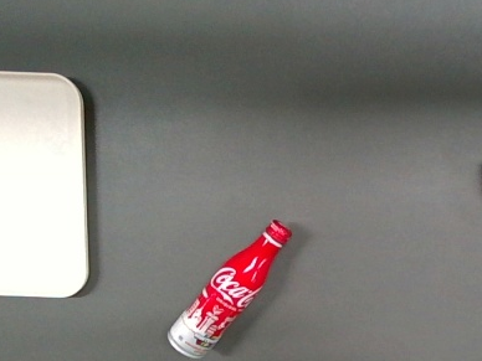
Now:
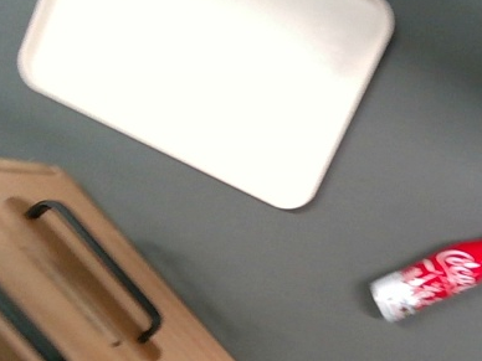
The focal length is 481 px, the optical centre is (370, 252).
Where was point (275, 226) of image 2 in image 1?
[71, 314]
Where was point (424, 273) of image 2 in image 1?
[201, 302]
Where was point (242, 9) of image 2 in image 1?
out of view
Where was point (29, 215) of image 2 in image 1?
out of view
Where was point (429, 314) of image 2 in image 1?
[241, 332]
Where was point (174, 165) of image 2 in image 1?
out of view
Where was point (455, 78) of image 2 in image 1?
[161, 112]
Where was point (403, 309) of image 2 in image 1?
[199, 342]
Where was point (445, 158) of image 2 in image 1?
[187, 186]
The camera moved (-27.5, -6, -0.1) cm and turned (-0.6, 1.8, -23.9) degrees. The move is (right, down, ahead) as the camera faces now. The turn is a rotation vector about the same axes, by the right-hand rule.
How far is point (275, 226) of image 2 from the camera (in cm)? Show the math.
Same point in image 1: (71, 314)
Lens distortion: small
Corrected for the turn = (71, 314) rotated by (0.6, -1.8, 23.9) degrees = (52, 178)
Disparity in x = 52 - 275 = -223 px
Pixels from centre = 52 - 370 = -318 px
Depth = (focal length · move right - pixels from centre · move ahead) / disparity = (481 · (-27.5) - (-318) · (-0.1)) / (-223) = (-13227.5 - 31.8) / (-223) = -13259.3 / (-223) = 59.5 cm
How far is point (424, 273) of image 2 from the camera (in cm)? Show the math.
Same point in image 1: (201, 302)
Lens distortion: small
Corrected for the turn = (201, 302) rotated by (0.6, -1.8, 23.9) degrees = (179, 221)
Disparity in x = 179 - 424 = -245 px
Pixels from centre = 179 - 370 = -191 px
Depth = (focal length · move right - pixels from centre · move ahead) / disparity = (481 · (-27.5) - (-191) · (-0.1)) / (-245) = (-13227.5 - 19.1) / (-245) = -13246.6 / (-245) = 54.1 cm
